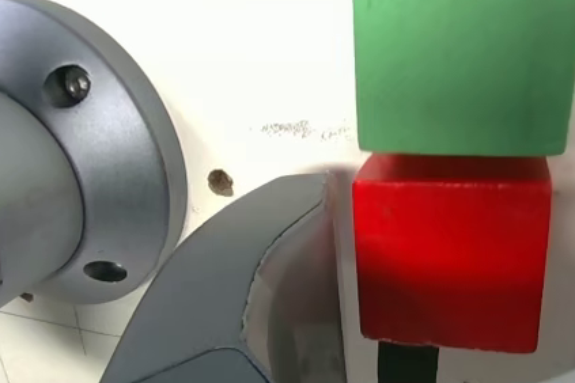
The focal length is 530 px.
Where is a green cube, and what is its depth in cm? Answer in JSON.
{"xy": [469, 29], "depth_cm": 9.2}
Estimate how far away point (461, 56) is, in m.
0.09
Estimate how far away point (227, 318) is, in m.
0.08
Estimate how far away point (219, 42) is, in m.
0.15
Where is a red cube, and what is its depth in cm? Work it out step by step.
Position in the image: (450, 249)
Endpoints: (355, 252), (545, 256)
Size in the image = √((545 - 355)² + (256 - 252)²) = 190 px
True size ≈ 3.9 cm
Distance = focal length · true size / size in the image = 530 · 3.9 / 190 = 10.9 cm
